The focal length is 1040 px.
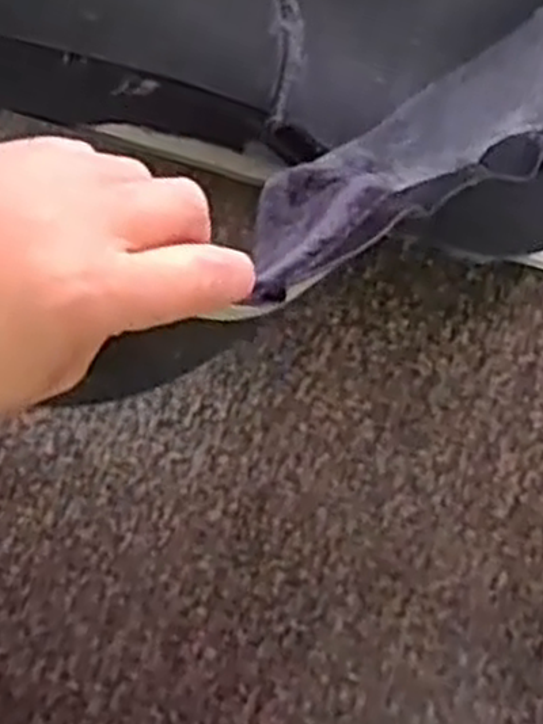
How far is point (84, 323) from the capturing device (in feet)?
0.94

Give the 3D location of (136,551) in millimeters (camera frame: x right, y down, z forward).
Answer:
(-64, 87, 517)

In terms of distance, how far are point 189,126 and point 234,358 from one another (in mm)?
125

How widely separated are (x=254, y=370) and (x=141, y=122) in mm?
144

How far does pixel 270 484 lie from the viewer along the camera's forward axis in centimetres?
52.3

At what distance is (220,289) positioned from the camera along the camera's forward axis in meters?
0.30

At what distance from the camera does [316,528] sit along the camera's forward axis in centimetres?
52.0

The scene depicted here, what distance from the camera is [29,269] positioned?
0.916 ft

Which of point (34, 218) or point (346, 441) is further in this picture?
point (346, 441)

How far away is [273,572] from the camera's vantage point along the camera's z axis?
0.52 meters

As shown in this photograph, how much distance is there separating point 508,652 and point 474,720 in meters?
0.03

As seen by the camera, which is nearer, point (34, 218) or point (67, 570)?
point (34, 218)

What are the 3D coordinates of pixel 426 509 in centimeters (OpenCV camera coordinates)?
(7.5, 6.8, 52.1)

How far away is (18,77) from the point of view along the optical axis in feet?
1.88

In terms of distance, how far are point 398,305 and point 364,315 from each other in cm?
1.8

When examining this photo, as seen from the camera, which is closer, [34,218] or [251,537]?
[34,218]

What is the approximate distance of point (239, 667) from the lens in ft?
1.67

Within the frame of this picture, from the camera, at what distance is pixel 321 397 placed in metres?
0.53

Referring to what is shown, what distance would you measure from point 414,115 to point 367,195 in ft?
0.24

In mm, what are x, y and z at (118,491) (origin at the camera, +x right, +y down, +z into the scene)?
(-74, 60, 522)
